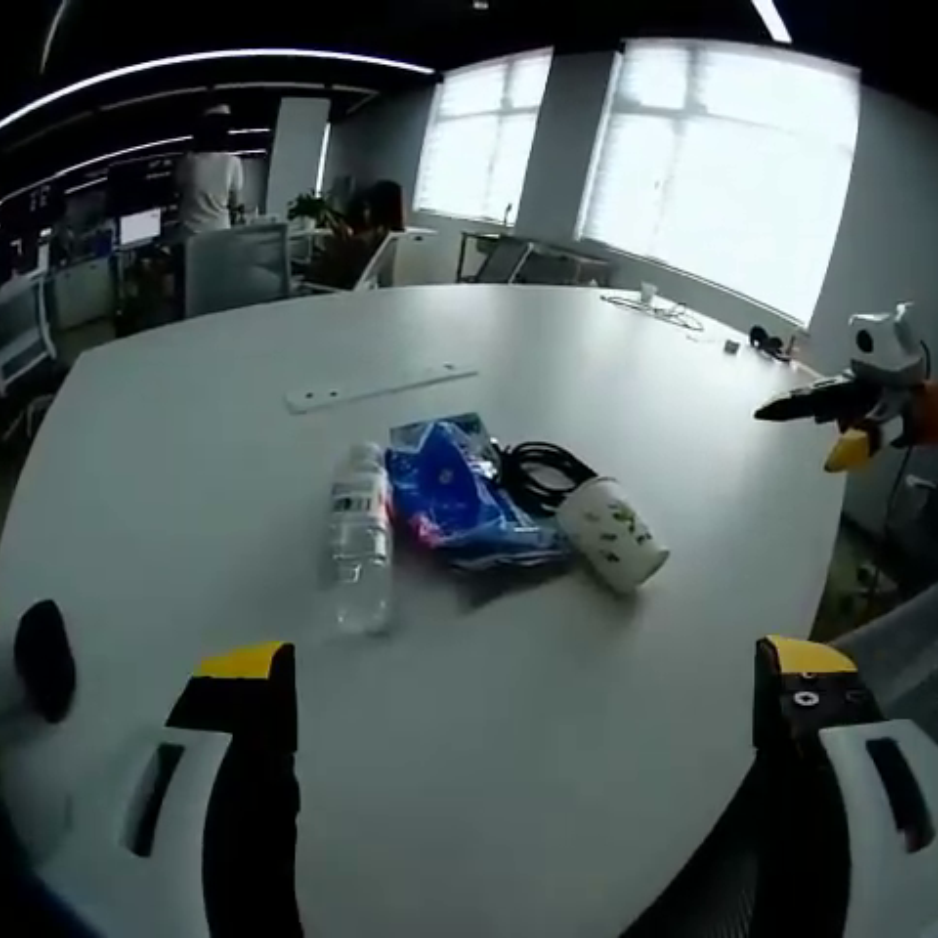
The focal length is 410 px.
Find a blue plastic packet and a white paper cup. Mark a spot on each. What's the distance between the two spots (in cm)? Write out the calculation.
Blue plastic packet: at (450, 503), depth ≈ 33.6 cm
White paper cup: at (598, 518), depth ≈ 32.1 cm
Offset across the image ≈ 12.1 cm
Depth offset = 33.6 − 32.1 = 1.5 cm
Total distance = √(offset across the image² + depth offset²) = √(12.1² + 1.5²) = 12.2 cm
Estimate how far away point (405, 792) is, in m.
0.169
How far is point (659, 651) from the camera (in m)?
0.283
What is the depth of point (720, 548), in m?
0.398
